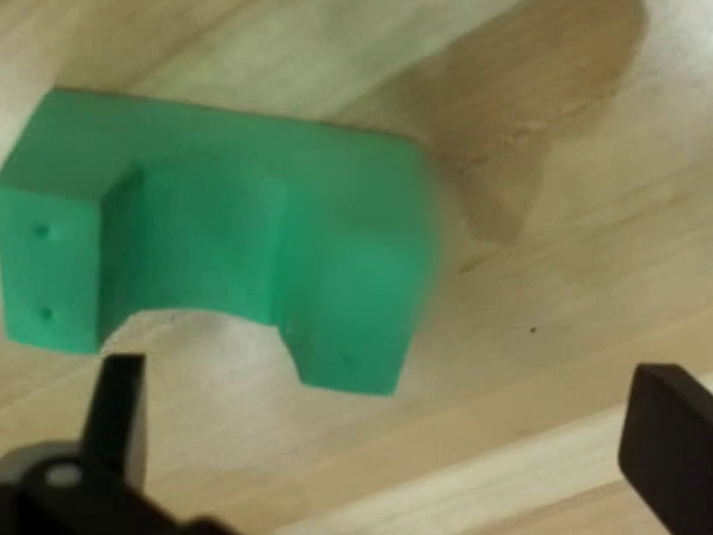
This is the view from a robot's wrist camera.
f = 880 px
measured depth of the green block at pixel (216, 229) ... 16 cm.
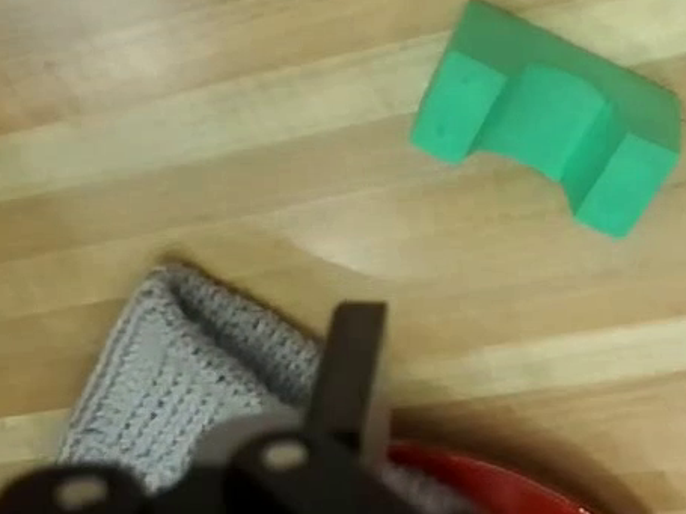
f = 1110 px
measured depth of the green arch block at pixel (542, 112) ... 33 cm.
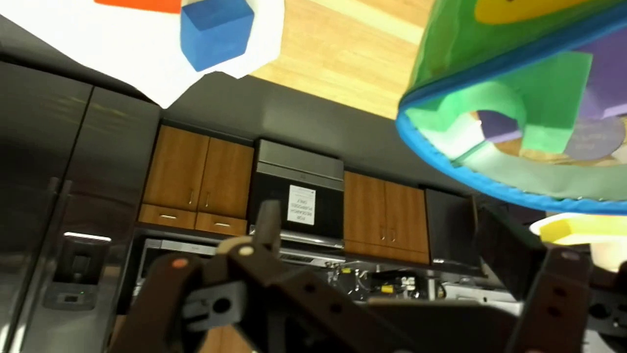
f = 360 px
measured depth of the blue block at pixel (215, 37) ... 42 cm.
